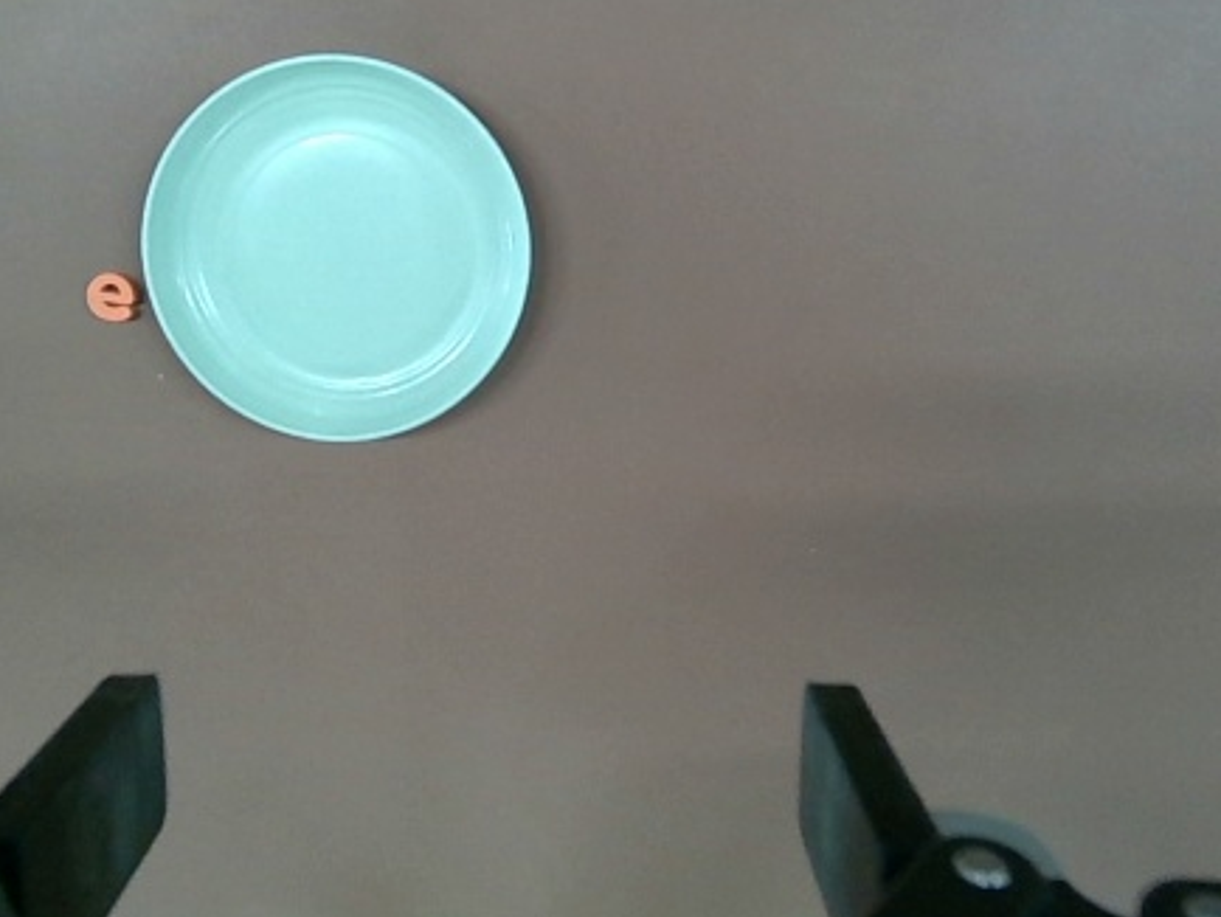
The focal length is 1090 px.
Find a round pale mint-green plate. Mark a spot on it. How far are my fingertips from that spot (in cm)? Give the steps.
Where the fingertips would meet: pixel (492, 707), depth ≈ 16.4 cm
Round pale mint-green plate: pixel (336, 209), depth ≈ 57.4 cm
Ahead = object depth − fingertip depth = 57.4 − 16.4 = 41.0 cm
Right of the fingertips ≈ -10.9 cm
Down from the fingertips ≈ -11.3 cm
Distance = √(ahead² + right² + down²) = √(41.0² + (-10.9)² + (-11.3)²) = 43.9 cm
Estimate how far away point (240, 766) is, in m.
0.632
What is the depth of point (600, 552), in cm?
60.9
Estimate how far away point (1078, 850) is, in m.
0.638
